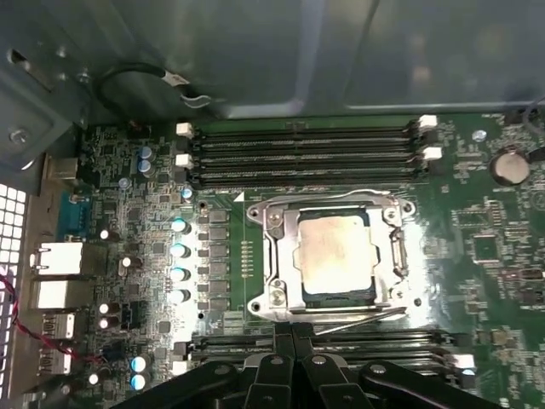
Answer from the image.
From the viewpoint of this shot, is the thin silver lever at x=363, y=321 under 13 centimetres away? Answer: no
how much farther is pixel x=93, y=290 compared to pixel x=112, y=77
Reply in plain English. Answer: From the viewpoint, pixel x=93, y=290 is farther than pixel x=112, y=77 by approximately 2.7 centimetres.
How long would a straight line from pixel x=250, y=19 to the green motherboard at x=477, y=247 be? Reply in plain English. Answer: From pixel x=250, y=19 to the green motherboard at x=477, y=247 it is 18.1 centimetres.
The green motherboard at x=477, y=247: less than 30 centimetres from camera? Answer: yes
